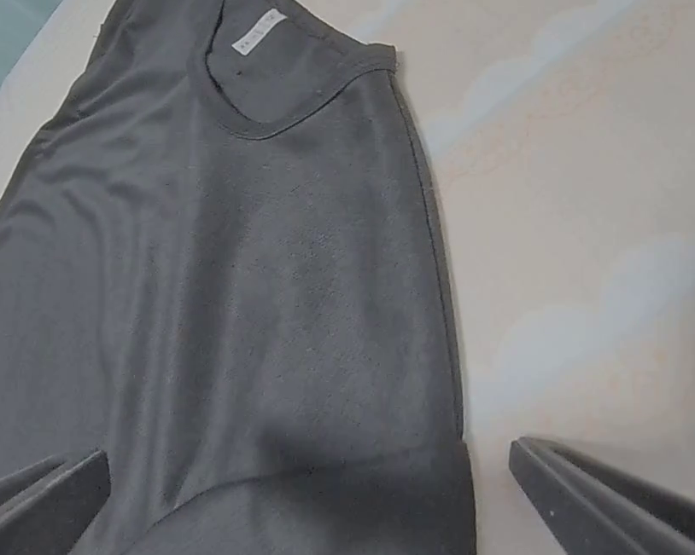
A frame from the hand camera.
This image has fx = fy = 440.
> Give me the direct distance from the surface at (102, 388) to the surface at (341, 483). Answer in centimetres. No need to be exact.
13
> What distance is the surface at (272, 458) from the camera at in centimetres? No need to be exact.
13
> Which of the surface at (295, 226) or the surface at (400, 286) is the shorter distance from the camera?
surface at (400, 286)
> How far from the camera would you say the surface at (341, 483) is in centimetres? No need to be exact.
11
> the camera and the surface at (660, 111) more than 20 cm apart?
nope
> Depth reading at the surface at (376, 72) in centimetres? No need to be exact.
16
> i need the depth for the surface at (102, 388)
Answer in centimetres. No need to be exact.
19
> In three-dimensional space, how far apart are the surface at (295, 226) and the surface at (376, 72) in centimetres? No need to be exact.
7
